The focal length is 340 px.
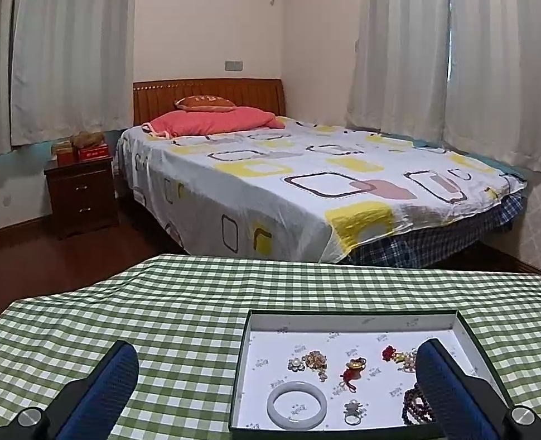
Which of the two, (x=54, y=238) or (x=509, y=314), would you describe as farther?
(x=54, y=238)

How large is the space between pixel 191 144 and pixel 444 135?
1.455 meters

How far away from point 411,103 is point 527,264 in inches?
46.84

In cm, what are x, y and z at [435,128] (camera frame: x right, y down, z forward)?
(98.1, -56.8, 185.2)

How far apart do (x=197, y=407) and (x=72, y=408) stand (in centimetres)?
33.0

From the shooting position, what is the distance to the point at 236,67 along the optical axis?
278.5 centimetres

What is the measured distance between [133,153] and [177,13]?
51.23 inches

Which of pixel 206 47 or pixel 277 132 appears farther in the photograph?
pixel 206 47

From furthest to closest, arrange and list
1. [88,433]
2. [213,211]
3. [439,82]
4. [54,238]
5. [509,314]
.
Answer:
[54,238] → [439,82] → [213,211] → [509,314] → [88,433]

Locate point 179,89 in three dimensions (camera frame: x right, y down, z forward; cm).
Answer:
(-70.3, -102.7, 248.7)

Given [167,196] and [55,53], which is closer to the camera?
[167,196]

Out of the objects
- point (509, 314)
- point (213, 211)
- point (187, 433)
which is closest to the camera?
point (187, 433)

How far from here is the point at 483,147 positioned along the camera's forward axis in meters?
1.600

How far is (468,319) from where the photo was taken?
50.4cm

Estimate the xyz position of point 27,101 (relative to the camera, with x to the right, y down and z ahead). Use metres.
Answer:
(-1.597, -0.818, 1.754)

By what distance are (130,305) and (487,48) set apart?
199.4 centimetres

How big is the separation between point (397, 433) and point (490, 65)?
1.889 m

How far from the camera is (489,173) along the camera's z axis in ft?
4.782

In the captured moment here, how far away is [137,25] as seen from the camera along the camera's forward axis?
85.93 inches

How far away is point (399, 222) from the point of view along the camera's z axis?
86.2cm

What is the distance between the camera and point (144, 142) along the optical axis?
6.220 ft

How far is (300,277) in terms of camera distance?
67.3 centimetres

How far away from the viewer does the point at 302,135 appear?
208.3 centimetres
